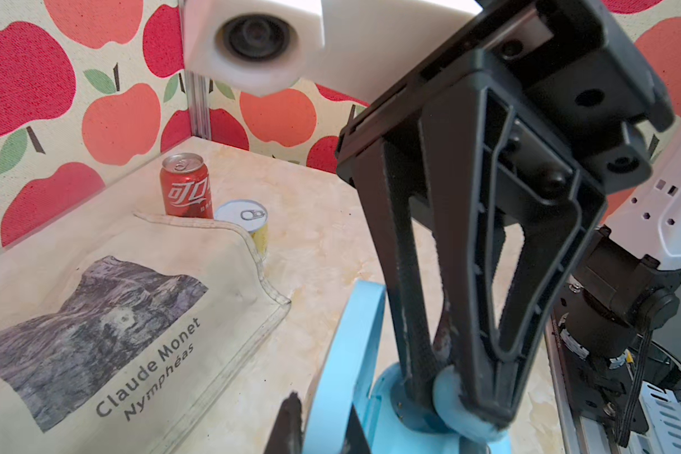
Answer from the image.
### Next: the held blue earbud or the cola can, which is closer to the camera? Reply in plain English.
Of the cola can and the held blue earbud, the one nearer the lens is the held blue earbud.

### Estimate the cola can's real width, not how big it looks in the image. Reply in plain English.
The true width of the cola can is 63 mm.

